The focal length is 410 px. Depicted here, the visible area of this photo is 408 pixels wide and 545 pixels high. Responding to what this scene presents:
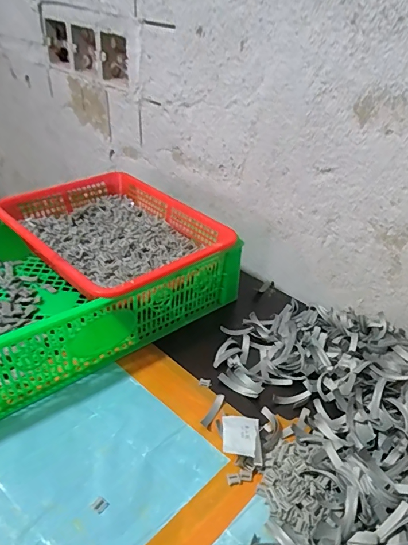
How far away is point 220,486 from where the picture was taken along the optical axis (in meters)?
0.37

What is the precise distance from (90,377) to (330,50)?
18.85 inches

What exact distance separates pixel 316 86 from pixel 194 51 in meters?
0.22

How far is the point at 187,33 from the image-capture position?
0.67 m

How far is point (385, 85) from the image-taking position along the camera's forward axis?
49.1 centimetres

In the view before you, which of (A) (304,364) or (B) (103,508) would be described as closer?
(B) (103,508)

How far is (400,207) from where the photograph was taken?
1.685 feet

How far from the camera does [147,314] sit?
534 mm

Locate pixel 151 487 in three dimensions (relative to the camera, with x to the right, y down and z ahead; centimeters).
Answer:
(-5.1, 20.7, 36.5)

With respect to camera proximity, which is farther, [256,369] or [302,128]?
[302,128]

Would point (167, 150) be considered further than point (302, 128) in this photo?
Yes

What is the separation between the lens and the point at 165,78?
722 mm

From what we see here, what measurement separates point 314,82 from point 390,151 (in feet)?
0.43

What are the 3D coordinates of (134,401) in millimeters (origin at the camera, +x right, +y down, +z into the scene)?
(-80, 151, 456)

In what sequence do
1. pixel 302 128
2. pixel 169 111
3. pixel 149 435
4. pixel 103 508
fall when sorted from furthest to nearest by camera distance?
pixel 169 111 → pixel 302 128 → pixel 149 435 → pixel 103 508

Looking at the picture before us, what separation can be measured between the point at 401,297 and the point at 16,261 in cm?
56.9

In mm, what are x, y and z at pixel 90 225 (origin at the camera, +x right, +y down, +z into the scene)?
(-179, -66, 691)

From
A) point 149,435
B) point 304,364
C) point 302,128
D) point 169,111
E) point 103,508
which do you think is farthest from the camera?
point 169,111

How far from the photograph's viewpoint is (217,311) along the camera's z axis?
626mm

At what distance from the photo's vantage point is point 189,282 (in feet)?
1.86

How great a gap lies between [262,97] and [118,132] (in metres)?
0.35

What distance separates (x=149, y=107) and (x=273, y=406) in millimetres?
566

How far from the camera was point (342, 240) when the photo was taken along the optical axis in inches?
22.92
